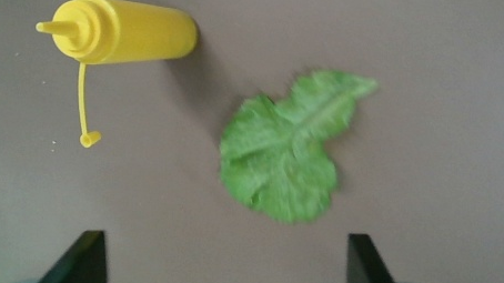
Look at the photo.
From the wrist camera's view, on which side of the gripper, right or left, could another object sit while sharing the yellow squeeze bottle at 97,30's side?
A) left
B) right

A

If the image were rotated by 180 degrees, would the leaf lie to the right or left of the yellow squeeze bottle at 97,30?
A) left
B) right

A

